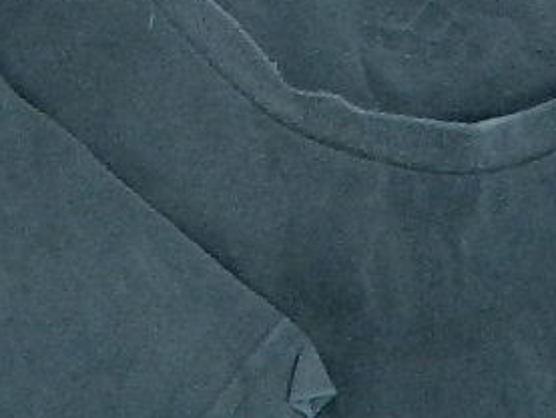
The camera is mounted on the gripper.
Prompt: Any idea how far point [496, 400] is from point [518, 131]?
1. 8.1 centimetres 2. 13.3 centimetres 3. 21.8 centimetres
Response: 1

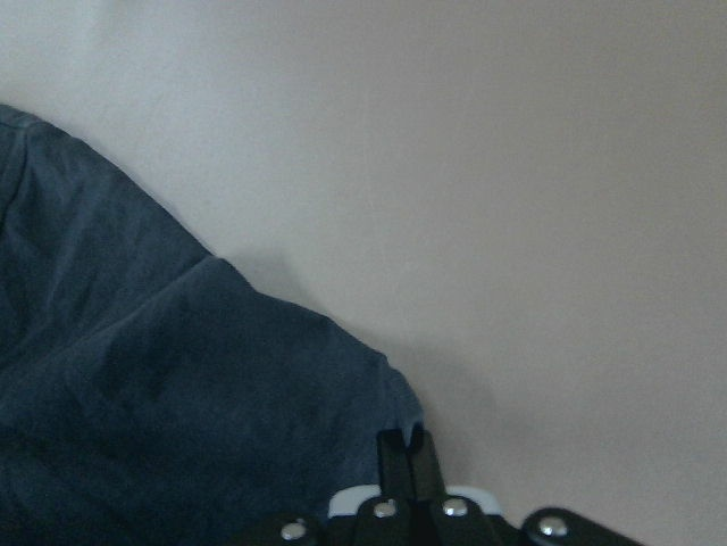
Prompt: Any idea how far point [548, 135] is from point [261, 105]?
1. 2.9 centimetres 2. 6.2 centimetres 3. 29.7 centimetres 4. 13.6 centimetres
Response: 4

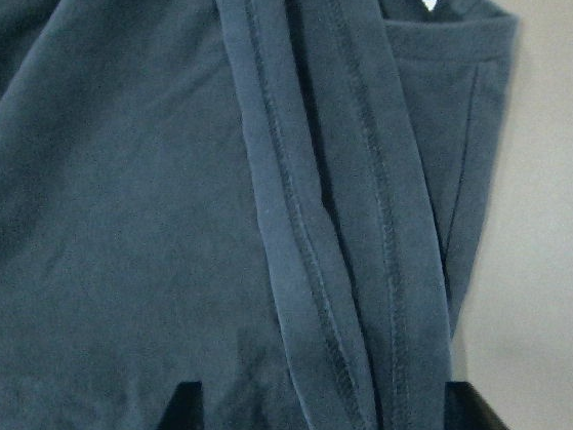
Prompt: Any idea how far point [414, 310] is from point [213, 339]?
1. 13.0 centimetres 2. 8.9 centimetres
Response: 2

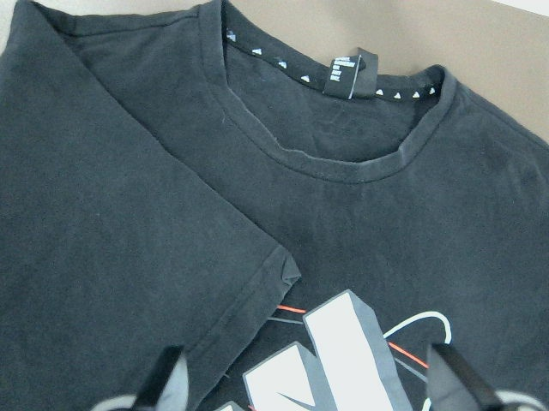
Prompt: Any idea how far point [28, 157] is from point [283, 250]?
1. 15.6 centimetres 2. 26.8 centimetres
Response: 1

